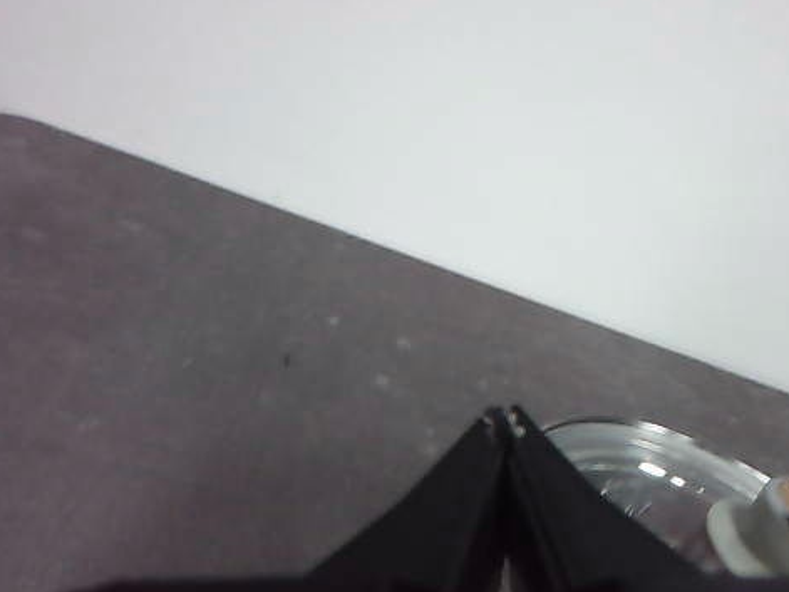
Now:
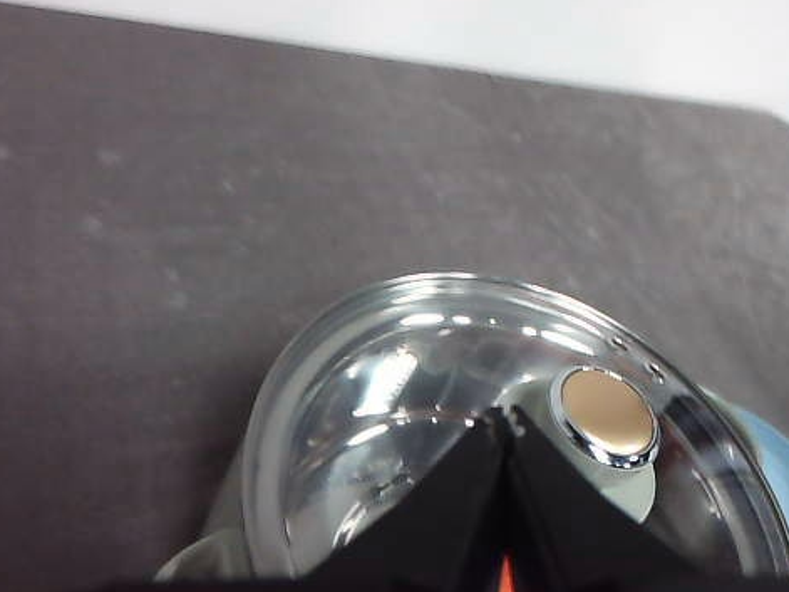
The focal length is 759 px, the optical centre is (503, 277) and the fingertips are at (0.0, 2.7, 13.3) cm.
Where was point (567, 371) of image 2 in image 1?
[782, 478]
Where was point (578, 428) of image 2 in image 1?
out of view
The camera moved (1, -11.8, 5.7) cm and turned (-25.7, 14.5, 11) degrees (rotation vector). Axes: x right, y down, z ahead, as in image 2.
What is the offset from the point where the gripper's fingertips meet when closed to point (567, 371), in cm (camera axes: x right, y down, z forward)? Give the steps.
Same point in image 1: (782, 478)
Lens distortion: small
Without the rotation = (782, 478) rotated by (25.7, -14.5, -11) degrees = (575, 94)
Parallax in y = 94 - 371 = -277 px
Pixels from centre = 94 - 277 = -183 px
Depth = (focal length * move down - pixels from centre * move ahead) / parallax = (759 * (-11.8) - (-183) * 5.7) / (-277) = (-8956.2 - (-1043.1)) / (-277) = -7913.1 / (-277) = 28.6 cm
Right of the camera = (x - centre x) * depth / focal length = (567 - 503) * 28.6 / 759 = 2.4 cm
Down from the camera = (y - centre y) * depth / focal length = (371 - 277) * 28.6 / 759 = 3.5 cm
Offset = (right, down, depth) - fingertips = (2.4, 3.5, 28.6) - (0.0, 2.7, 13.3) = (2.4, 0.8, 15.3) cm
Between the fingers? no
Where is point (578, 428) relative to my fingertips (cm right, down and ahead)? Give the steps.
Same point in image 1: out of view, so can't triangulate
Estimated depth ≈ 27.0 cm
Right of the camera = (x - centre x) * depth / focal length = (578 - 503) * 27.0 / 759 = 2.7 cm
Down from the camera = (y - centre y) * depth / focal length = (428 - 277) * 27.0 / 759 = 5.4 cm
Offset = (right, down, depth) - fingertips = (2.7, 5.4, 27.0) - (0.0, 2.7, 13.3) = (2.7, 2.7, 13.7) cm
Between the fingers? no
